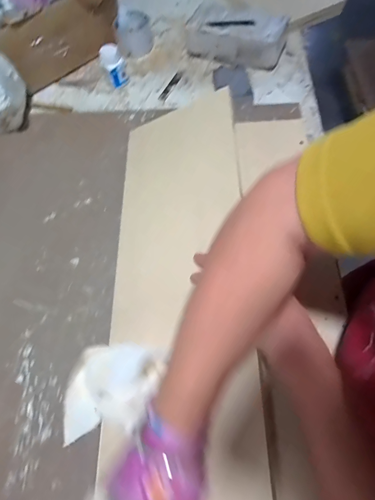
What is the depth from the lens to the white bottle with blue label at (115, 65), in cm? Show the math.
Opposite edges: (103, 45), (124, 85)
Real size across the line of sight ≈ 9.4 cm
Size in the image = √((124 - 103)² + (85 - 45)²) = 45 px
Focal length ≈ 290 px
Distance from the camera = focal length × real size / size in the image = 290 × 9.4 / 45 = 60.6 cm
